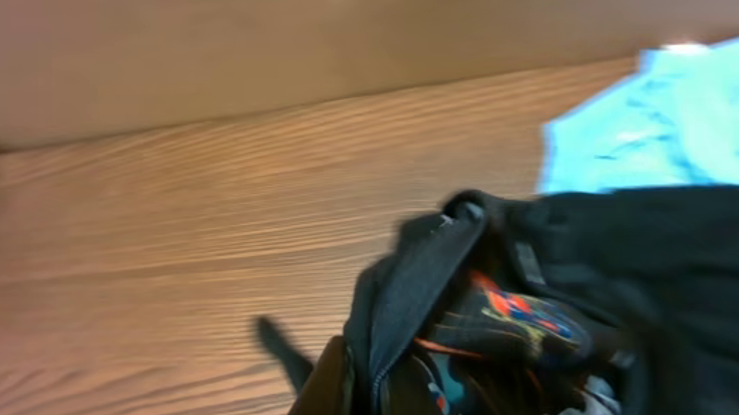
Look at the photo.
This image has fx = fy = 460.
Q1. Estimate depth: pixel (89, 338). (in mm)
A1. 428 millimeters

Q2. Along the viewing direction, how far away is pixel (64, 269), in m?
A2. 0.466 meters

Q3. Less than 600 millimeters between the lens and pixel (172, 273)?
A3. Yes

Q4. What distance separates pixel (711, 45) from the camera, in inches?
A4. 15.6 inches

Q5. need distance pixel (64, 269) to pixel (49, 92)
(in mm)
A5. 181 millimeters

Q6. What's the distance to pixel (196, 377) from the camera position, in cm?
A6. 38.9 centimeters

